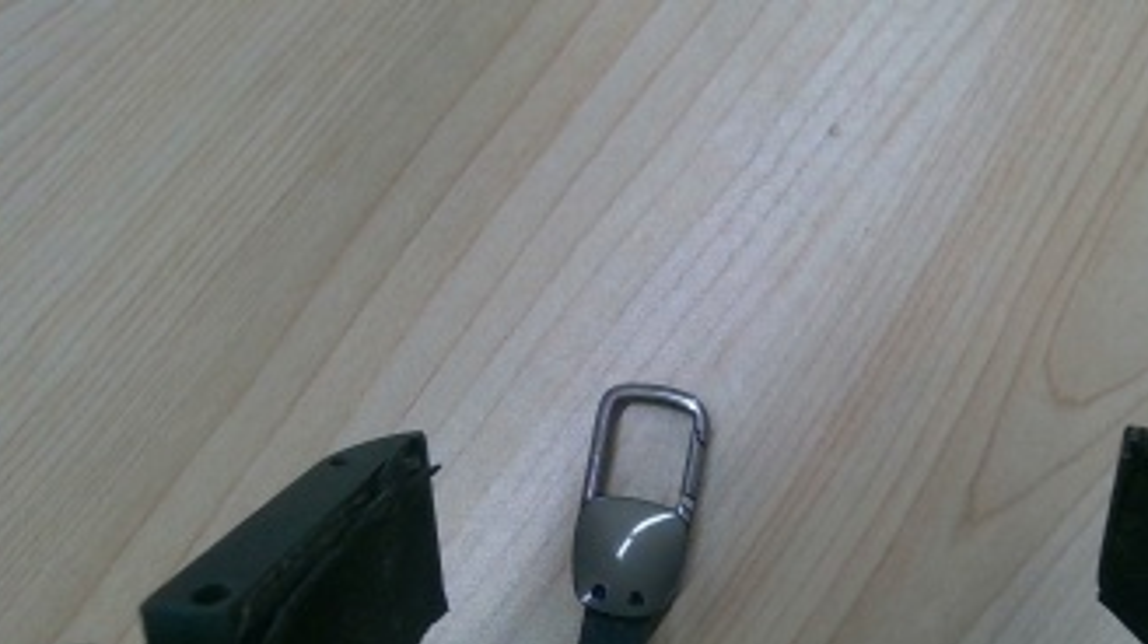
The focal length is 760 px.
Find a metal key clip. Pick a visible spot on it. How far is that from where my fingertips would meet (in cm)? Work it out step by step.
Where the fingertips would meet: pixel (754, 470), depth: about 11.4 cm
Metal key clip: pixel (631, 530), depth: about 13.7 cm
Ahead = object depth - fingertip depth = 13.7 - 11.4 = 2.3 cm
Right of the fingertips: about -2.0 cm
Down from the fingertips: about 1.2 cm
Distance = sqrt(ahead^2 + right^2 + down^2) = sqrt(2.3^2 + (-2.0)^2 + 1.2^2) = 3.3 cm
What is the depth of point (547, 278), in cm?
15.0
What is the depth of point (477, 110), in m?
0.15
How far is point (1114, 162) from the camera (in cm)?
14.6
